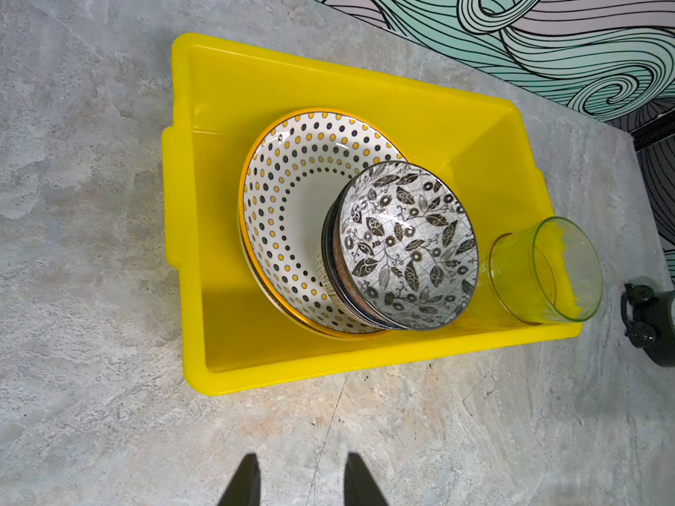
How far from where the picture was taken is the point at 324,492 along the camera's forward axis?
29.0cm

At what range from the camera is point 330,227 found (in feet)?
0.807

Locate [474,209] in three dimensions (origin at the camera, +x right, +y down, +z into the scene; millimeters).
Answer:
(166, -48, 448)

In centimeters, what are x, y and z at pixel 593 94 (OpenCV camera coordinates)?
(46.4, -26.9, 69.9)

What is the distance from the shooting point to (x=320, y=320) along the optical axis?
0.276m

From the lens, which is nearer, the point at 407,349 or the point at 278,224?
the point at 407,349

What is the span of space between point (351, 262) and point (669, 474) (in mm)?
559

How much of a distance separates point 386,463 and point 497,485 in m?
0.139

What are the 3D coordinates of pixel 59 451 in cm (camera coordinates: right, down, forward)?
(-19.8, 13.2, 21.6)

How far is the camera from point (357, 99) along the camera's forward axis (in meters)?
0.338

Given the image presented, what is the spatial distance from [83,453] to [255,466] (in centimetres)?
22.6

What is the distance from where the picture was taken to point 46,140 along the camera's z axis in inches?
10.73

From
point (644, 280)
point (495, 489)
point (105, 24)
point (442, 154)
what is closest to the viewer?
point (105, 24)

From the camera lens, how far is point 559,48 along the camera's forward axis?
608 mm

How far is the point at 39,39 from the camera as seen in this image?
29.5 cm

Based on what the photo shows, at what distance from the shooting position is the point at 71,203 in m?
0.267

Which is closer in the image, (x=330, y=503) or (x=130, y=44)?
(x=330, y=503)

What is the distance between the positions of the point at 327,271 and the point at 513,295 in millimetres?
167

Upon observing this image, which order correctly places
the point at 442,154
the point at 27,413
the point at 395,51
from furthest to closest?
the point at 395,51 → the point at 442,154 → the point at 27,413

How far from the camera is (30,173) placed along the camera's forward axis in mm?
259

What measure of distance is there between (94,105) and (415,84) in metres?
0.302

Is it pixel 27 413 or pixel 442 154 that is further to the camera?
pixel 442 154

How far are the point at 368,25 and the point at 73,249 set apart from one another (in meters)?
0.457
